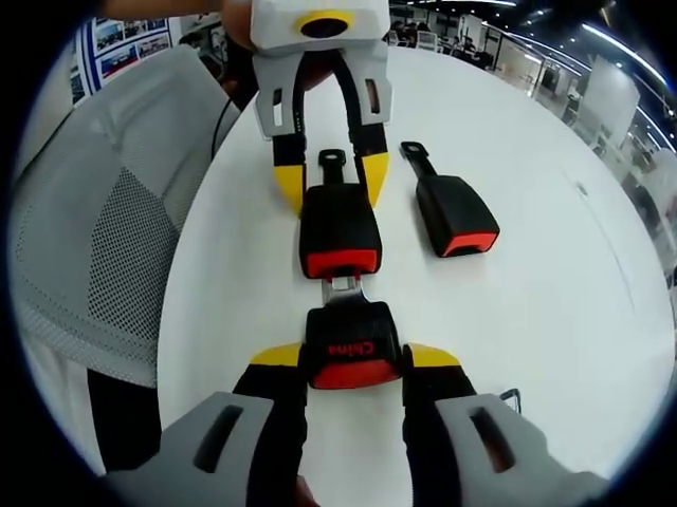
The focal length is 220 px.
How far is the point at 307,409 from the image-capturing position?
10.6cm

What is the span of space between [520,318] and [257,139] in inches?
14.13

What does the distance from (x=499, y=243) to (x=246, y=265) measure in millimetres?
221

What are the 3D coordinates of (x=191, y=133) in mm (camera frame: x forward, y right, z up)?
(236, -223, 174)

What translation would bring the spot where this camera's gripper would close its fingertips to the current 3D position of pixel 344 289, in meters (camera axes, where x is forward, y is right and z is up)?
(0.013, -0.004, 0.038)

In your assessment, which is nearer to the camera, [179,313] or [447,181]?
[179,313]

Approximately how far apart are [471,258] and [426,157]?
119 millimetres

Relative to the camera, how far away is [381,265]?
0.161m

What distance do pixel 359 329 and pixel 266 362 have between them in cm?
5.1

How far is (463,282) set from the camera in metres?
0.153

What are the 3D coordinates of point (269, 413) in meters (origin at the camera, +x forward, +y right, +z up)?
(0.052, -0.023, -0.049)

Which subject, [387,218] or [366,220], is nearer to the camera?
[366,220]

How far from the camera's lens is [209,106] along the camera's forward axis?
257mm

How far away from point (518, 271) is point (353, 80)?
20.6cm

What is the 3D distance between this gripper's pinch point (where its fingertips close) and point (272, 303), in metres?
0.063

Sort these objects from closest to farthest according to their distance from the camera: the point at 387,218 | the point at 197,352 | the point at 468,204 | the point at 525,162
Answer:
the point at 197,352, the point at 468,204, the point at 387,218, the point at 525,162

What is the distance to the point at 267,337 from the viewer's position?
13.1cm

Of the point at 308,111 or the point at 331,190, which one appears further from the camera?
the point at 308,111

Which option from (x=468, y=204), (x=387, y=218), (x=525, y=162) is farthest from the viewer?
(x=525, y=162)

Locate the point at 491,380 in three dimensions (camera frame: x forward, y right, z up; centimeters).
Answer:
(11.0, 10.0, -8.8)

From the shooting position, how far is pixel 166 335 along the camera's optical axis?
0.124 metres

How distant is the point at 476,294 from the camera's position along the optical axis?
0.485 feet

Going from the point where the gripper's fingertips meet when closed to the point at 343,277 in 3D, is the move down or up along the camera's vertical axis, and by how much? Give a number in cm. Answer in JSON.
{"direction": "up", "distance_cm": 4.6}

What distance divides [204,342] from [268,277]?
69 mm

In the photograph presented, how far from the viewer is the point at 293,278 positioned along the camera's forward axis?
15.5 centimetres

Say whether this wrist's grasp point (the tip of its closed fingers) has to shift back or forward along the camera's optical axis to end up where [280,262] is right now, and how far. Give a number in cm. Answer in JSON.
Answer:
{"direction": "forward", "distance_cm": 3.7}

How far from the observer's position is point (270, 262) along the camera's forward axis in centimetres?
16.2
